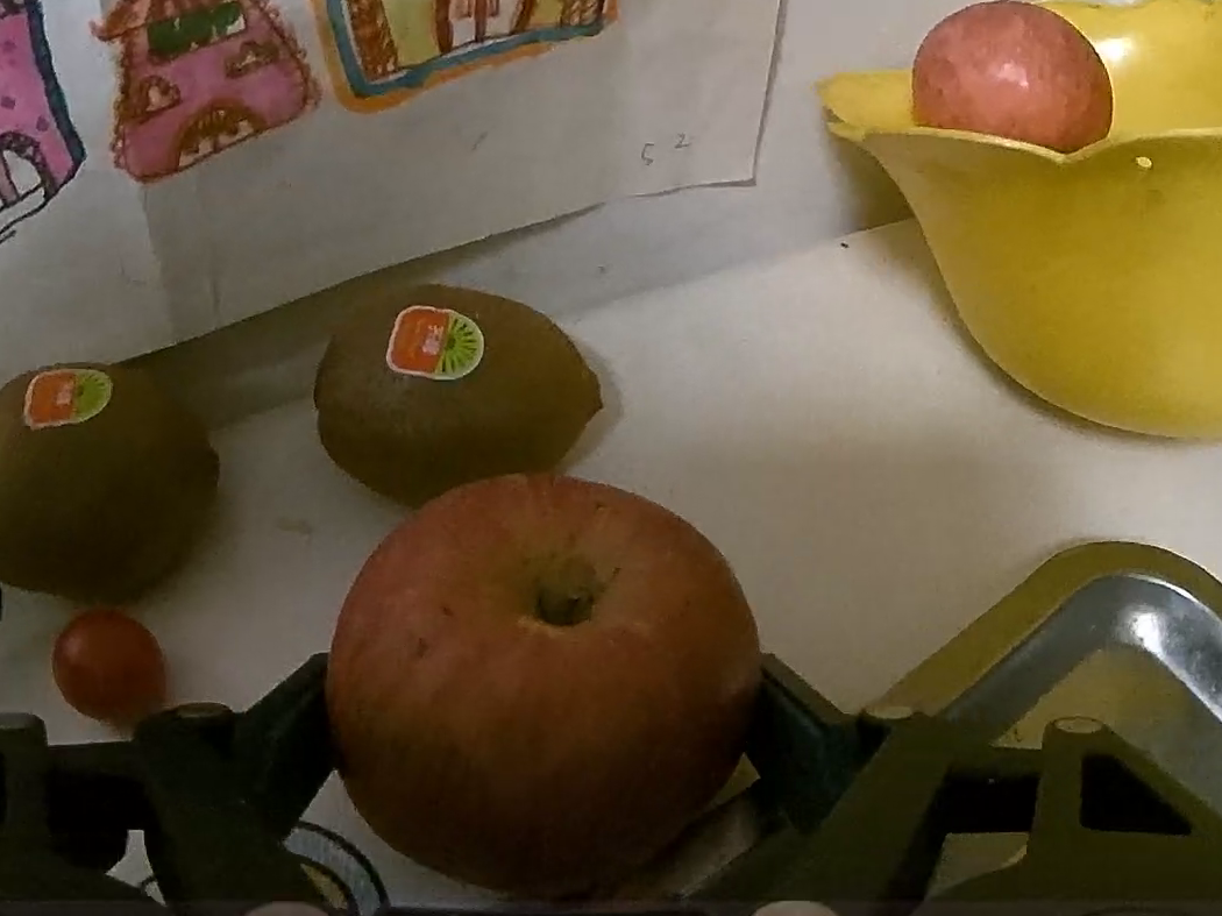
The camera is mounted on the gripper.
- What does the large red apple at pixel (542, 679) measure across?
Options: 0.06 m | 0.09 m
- 0.06 m
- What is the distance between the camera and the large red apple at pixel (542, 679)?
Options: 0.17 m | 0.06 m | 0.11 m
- 0.11 m
